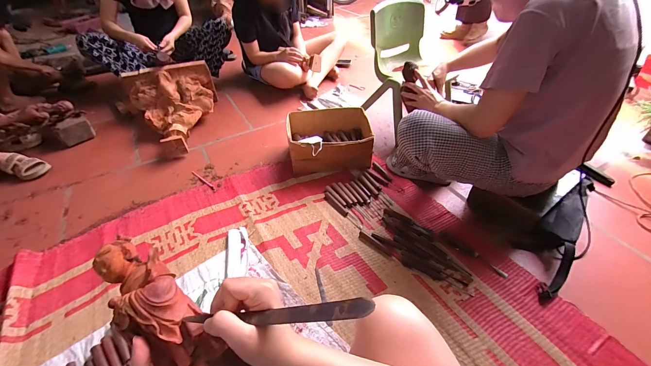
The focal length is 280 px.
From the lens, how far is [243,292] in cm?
27.3

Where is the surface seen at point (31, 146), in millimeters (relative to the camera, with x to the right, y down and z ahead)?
(-1381, -170, 1316)

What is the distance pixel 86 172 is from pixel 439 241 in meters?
1.40

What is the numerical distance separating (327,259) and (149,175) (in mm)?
822

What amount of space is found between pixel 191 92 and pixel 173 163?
1.281 ft

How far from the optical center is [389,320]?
0.35 meters

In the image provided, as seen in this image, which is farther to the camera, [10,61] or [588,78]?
[10,61]

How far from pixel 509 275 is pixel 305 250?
1.936ft

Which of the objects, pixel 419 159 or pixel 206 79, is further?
pixel 206 79

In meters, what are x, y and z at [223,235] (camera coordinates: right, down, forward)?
(-0.332, 0.170, 0.910)

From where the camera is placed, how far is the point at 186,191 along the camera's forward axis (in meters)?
1.07

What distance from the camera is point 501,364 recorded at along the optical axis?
644mm

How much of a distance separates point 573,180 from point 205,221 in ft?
3.98

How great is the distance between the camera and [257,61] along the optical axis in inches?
65.02

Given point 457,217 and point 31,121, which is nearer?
point 457,217

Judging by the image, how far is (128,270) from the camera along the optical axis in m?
0.32

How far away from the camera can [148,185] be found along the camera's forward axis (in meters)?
1.10

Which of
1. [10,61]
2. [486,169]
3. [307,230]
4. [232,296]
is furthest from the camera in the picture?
[10,61]

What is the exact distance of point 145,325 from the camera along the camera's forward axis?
0.28 metres

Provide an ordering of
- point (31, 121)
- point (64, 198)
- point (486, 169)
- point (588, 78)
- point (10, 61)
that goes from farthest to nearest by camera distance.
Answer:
point (10, 61) > point (31, 121) > point (64, 198) > point (486, 169) > point (588, 78)

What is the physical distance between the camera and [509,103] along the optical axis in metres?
0.67

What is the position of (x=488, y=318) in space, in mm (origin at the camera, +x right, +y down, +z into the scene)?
(419, 347, 718)

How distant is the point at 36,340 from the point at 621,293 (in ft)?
5.37
